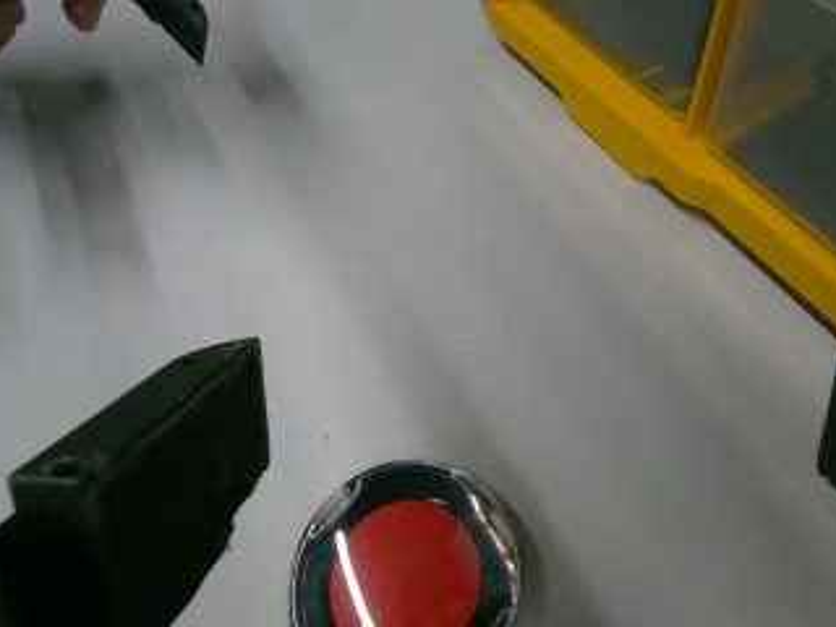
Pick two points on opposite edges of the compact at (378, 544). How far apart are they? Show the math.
Real span ≈ 5.8 cm
Endpoints: (301, 544), (515, 544)
Span in pixels = 515 - 301 = 214 px
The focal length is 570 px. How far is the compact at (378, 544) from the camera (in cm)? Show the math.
Distance = focal length × real span / span in pixels = 570 × 5.8 / 214 = 15.4 cm
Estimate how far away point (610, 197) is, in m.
0.22
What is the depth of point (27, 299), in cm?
21.9
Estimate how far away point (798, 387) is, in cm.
17.4
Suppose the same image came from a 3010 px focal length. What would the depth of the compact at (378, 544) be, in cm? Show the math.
Distance = focal length × real span / span in pixels = 3010 × 5.8 / 214 = 81.6 cm
